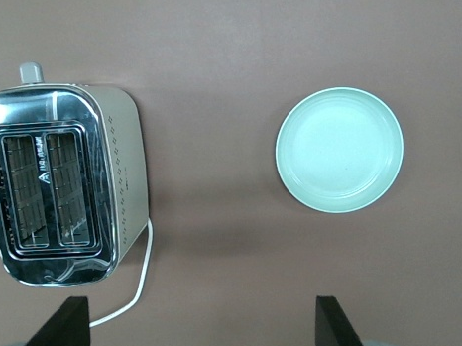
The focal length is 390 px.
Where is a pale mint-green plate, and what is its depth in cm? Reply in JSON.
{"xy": [340, 139], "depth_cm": 61.2}
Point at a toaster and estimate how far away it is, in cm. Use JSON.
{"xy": [62, 144], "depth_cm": 47.2}
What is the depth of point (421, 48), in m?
0.59
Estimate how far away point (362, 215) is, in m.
0.64
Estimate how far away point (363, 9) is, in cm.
58.4
